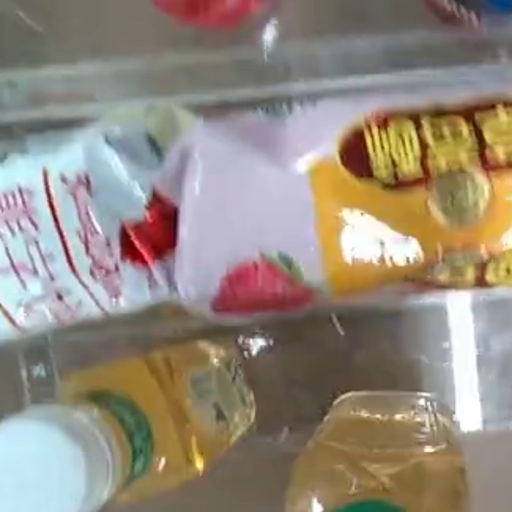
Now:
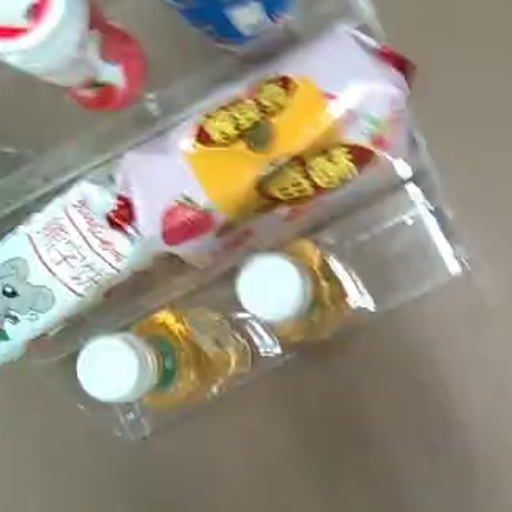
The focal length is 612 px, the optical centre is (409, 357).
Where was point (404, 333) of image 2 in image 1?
[468, 462]
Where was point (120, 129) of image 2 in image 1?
[203, 72]
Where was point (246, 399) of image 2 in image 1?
[223, 471]
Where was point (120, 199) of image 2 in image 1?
[156, 202]
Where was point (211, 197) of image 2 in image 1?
[329, 269]
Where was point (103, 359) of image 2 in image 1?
[26, 459]
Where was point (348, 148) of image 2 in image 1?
out of view
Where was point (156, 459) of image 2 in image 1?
hidden
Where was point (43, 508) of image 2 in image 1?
out of view
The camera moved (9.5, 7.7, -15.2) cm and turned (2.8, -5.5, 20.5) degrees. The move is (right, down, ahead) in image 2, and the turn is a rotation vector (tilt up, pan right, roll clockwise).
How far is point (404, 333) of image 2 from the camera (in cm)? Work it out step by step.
Match in image 1: (468, 462)
Lens distortion: small
Without the rotation = (468, 462) rotated by (-2.8, 5.5, -20.5) degrees = (567, 456)
Disparity in x = 567 - 404 = 163 px
Pixels from centre = 567 - 409 = 158 px
Depth = (focal length × move right - pixels from centre × move ahead) / disparity = (612 × 9.5 - 158 × (-15.2)) / 163 = (5814 - (-2401.6)) / 163 = 8215.6 / 163 = 50.4 cm
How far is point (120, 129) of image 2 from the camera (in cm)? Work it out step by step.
Match in image 1: (203, 72)
Lens distortion: small
Without the rotation = (203, 72) rotated by (-2.8, 5.5, -20.5) degrees = (192, 191)
Disparity in x = 192 - 120 = 72 px
Pixels from centre = 192 - 409 = -217 px
Depth = (focal length × move right - pixels from centre × move ahead) / disparity = (612 × 9.5 - (-217) × (-15.2)) / 72 = (5814 - 3298.4) / 72 = 2515.6 / 72 = 34.9 cm
